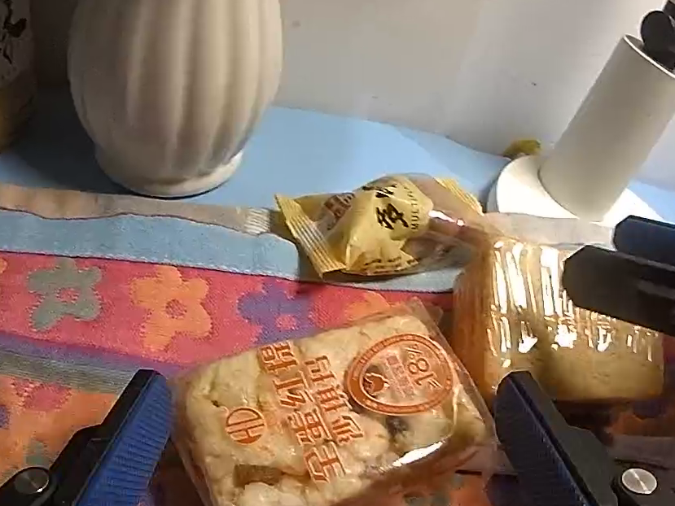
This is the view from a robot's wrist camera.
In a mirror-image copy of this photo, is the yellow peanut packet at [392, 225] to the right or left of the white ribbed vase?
Left
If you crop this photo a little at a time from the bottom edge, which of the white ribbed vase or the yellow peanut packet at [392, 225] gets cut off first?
The yellow peanut packet
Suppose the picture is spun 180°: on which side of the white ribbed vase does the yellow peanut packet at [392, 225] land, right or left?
Left
